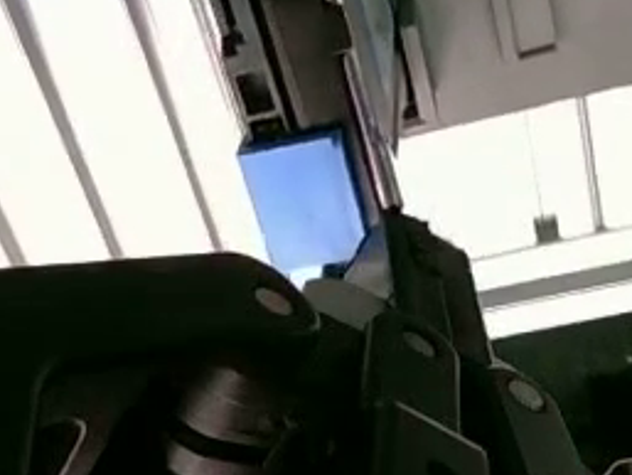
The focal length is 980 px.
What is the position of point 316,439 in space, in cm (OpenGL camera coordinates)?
(0.0, -2.3, -11.2)

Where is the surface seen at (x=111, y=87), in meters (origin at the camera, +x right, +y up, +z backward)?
(-0.071, 0.052, -0.351)

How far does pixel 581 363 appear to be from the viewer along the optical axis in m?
1.324

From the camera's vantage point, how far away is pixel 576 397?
4.422 ft

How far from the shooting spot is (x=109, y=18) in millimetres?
341

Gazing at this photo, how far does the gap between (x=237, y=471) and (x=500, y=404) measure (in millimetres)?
34

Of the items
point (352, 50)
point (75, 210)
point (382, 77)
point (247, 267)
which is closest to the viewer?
point (247, 267)

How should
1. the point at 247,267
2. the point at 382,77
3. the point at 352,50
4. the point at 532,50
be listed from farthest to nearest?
1. the point at 532,50
2. the point at 382,77
3. the point at 352,50
4. the point at 247,267

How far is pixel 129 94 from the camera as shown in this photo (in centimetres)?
35.2

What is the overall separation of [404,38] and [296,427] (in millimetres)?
200

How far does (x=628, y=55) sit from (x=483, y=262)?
3.61 inches

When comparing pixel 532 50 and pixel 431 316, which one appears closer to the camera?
pixel 431 316

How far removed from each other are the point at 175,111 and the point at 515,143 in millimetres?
121

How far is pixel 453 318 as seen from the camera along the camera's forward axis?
0.143 m

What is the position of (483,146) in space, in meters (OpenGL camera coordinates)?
(0.060, 0.032, -0.351)

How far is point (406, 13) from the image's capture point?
306 millimetres

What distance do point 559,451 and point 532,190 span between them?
0.819ft

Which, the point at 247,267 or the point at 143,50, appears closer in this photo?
the point at 247,267

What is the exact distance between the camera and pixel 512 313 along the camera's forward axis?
377 mm

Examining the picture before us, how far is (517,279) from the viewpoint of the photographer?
37.4 centimetres

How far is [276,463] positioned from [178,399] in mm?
14

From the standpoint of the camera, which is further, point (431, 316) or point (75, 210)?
point (75, 210)

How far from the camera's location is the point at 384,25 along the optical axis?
0.260 meters
